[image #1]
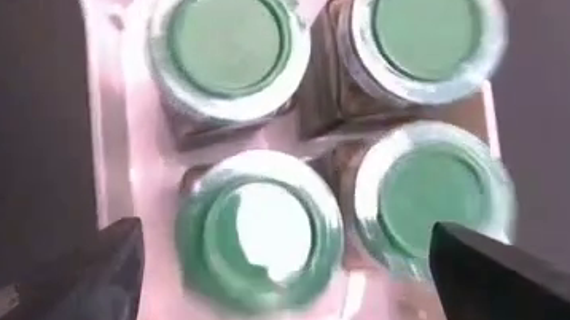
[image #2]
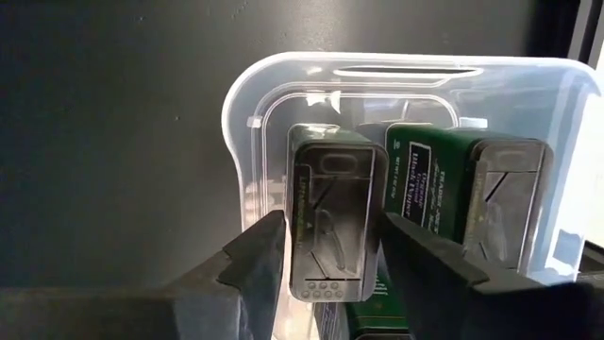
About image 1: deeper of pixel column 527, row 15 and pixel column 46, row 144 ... Pixel column 527, row 15.
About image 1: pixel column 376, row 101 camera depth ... 0.15 meters.
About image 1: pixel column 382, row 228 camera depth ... 0.13 meters.
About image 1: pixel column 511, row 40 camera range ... 0.27 meters.
